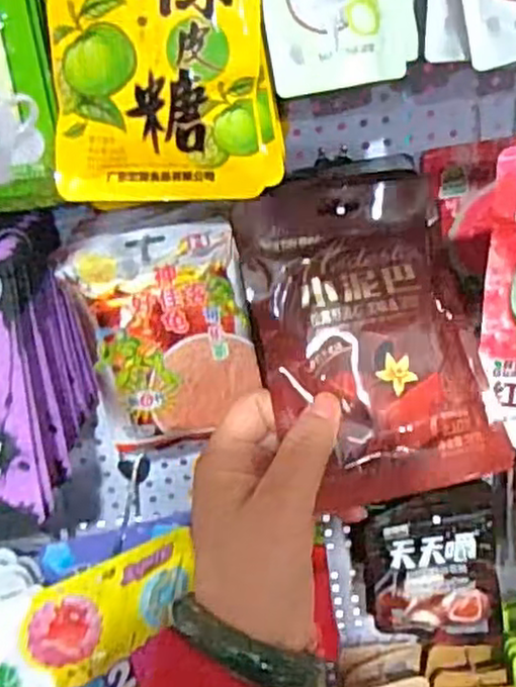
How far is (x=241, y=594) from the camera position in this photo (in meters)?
0.317

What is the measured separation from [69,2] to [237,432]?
0.743ft

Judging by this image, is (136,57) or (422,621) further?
(422,621)

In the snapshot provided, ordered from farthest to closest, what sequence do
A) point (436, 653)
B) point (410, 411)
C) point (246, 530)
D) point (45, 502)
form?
point (436, 653) > point (45, 502) > point (410, 411) > point (246, 530)

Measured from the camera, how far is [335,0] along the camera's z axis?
34.8 centimetres

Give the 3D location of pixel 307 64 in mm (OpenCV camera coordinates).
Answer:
(25, -141, 357)

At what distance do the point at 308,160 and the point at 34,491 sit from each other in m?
0.280

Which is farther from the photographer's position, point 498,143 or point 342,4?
point 498,143

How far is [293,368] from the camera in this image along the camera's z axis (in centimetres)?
36.0

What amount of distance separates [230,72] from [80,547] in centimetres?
35.7

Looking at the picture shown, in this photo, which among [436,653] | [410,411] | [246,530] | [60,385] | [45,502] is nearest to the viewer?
[246,530]

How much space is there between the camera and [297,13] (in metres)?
0.348

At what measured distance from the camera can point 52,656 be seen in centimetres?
49.1

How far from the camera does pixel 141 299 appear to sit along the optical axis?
1.455 feet

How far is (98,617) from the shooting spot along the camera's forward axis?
19.91 inches

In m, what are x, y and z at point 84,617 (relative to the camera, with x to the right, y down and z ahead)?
(-0.115, 0.182, 0.500)

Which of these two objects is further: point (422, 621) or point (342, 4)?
point (422, 621)

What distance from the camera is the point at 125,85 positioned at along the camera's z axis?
35.6 centimetres

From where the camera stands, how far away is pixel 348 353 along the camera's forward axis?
35.8 cm

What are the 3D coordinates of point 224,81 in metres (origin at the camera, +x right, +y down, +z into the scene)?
(-0.017, -0.132, 0.358)

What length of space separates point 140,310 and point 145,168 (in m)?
0.102

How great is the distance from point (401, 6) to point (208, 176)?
0.134 meters

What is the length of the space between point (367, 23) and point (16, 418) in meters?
0.287
